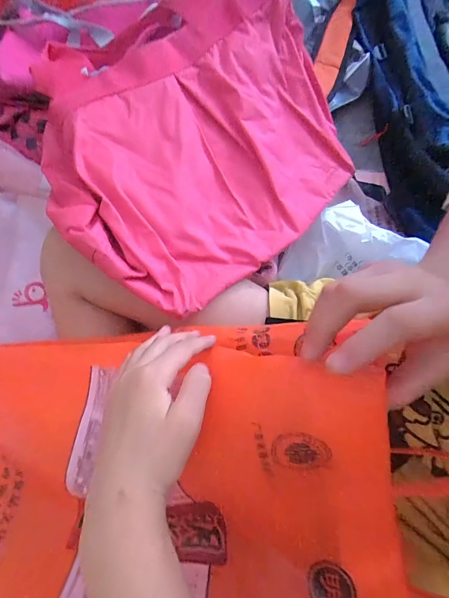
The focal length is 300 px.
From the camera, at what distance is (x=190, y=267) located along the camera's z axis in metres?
0.324

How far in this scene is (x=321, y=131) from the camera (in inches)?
16.55

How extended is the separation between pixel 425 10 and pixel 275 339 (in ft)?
2.122

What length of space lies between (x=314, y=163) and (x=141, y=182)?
0.248 m

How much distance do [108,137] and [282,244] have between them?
22.6 cm

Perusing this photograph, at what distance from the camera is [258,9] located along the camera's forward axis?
34.8 centimetres

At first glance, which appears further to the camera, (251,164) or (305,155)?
(305,155)

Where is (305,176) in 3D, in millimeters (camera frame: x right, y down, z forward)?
(109, -166, 400)

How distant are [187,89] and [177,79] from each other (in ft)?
0.051

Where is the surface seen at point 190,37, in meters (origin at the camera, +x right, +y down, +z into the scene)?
(-0.041, -0.321, 0.345)

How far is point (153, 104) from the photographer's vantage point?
0.319 meters

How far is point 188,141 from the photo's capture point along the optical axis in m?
0.334

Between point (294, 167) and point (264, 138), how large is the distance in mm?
57

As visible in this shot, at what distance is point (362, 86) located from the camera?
50.3cm

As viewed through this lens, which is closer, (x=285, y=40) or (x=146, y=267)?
(x=146, y=267)

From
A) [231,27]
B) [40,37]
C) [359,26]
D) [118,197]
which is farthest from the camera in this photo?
[359,26]

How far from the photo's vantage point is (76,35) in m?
0.467

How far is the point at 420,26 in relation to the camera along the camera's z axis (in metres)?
0.470

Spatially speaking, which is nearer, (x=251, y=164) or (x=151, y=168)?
(x=151, y=168)

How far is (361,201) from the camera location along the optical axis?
0.487 meters

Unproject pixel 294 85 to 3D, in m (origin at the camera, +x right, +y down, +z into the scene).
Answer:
(0.096, -0.294, 0.397)

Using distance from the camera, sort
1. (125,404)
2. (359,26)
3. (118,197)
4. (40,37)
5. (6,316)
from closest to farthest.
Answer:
(125,404), (118,197), (6,316), (40,37), (359,26)

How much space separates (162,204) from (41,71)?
24.2cm
